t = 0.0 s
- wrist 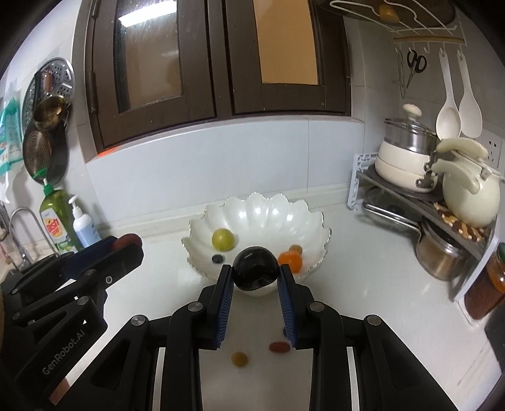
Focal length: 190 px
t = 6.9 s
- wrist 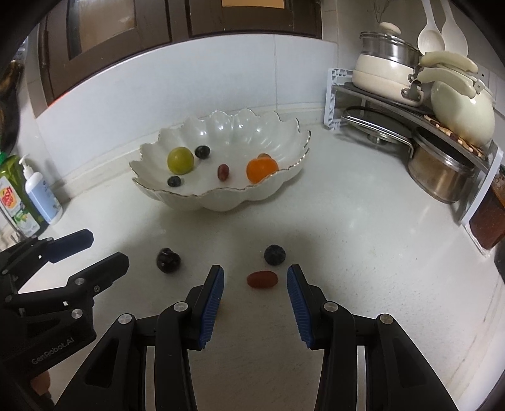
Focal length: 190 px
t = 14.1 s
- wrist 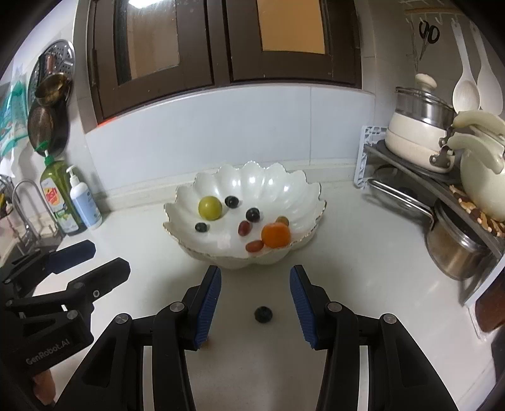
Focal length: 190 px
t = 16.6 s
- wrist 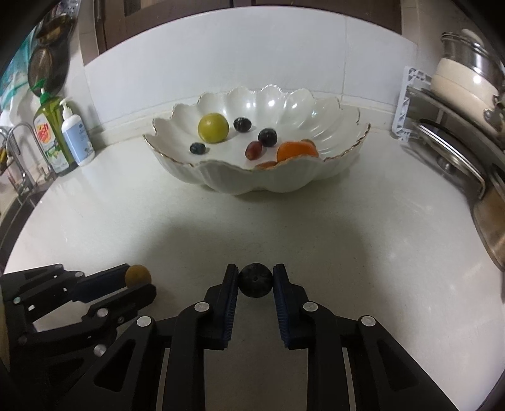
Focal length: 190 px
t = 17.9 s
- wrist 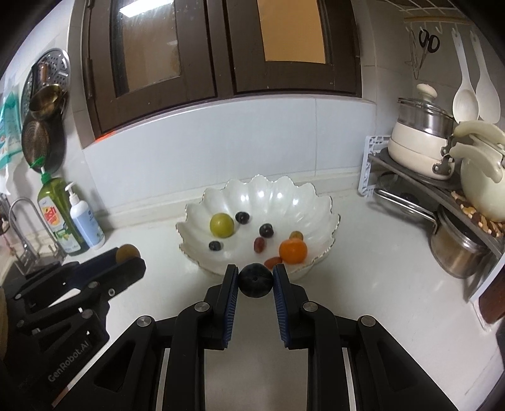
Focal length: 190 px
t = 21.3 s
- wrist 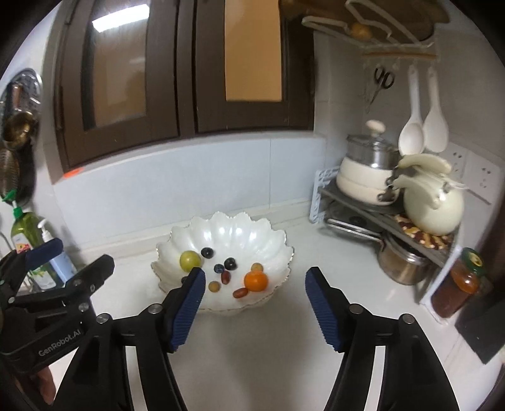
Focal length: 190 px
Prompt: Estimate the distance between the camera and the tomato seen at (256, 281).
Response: Roughly 34.2 centimeters

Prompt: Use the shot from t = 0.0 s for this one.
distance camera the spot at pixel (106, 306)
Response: Roughly 28.8 centimeters

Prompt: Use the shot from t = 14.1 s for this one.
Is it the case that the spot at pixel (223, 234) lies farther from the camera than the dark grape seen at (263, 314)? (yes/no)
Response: Yes

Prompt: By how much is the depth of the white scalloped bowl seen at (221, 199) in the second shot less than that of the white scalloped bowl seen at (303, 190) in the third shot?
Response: 17.1 centimeters

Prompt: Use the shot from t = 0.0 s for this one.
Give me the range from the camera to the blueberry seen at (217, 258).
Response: Roughly 37.2 centimeters

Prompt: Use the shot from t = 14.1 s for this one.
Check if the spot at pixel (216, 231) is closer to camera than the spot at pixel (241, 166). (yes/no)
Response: Yes

